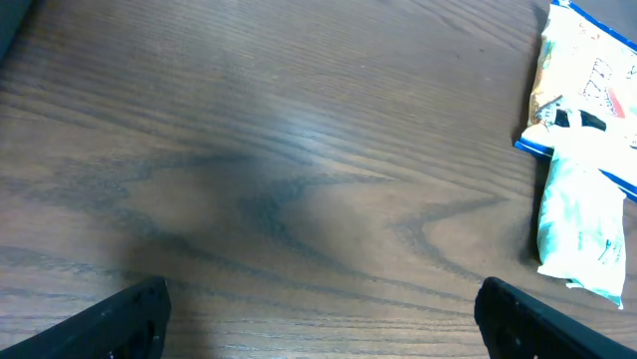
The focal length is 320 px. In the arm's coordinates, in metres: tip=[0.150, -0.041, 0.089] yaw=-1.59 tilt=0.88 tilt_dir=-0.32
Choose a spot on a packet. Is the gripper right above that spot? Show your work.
Packet: at (584, 86)
Going straight down, the gripper lands at: (256, 299)
Error right in the picture: about 0.311 m
Error up in the picture: about 0.209 m
Picture right, in the arm's axes = (cos(yaw), sin(yaw)) = (cos(-1.59), sin(-1.59)) = (-0.019, -1.000)
Picture up, in the arm's axes = (-sin(yaw), cos(yaw)) = (1.000, -0.019)
Move = error right * picture right + error up * picture up = 0.311 * (-0.019, -1.000) + 0.209 * (1.000, -0.019) = (0.203, -0.315) m
New position = tip + move = (0.150, -0.041) + (0.203, -0.315) = (0.353, -0.356) m
Length of the move = sqrt(0.203^2 + (-0.315)^2) = 0.375 m
Lined up (within 0.02 m)? 0.375 >= 0.02, so no
